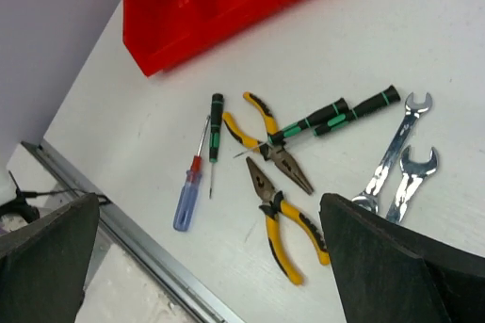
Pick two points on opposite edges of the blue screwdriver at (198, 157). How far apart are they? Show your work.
Physical size ≈ 16.3 cm
Opposite edges: (179, 231), (209, 118)
Size in pixels = sqrt((209 - 179)^2 + (231 - 118)^2) = 117 px
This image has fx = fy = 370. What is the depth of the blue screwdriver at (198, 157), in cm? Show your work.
Depth = focal length * physical size / size in pixels = 370 * 16.3 / 117 = 51.5 cm
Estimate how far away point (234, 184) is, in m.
0.48
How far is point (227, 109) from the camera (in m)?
0.52
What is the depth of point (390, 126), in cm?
39.3
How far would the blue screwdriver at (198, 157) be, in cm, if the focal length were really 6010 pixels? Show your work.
Depth = focal length * physical size / size in pixels = 6010 * 16.3 / 117 = 837.3 cm
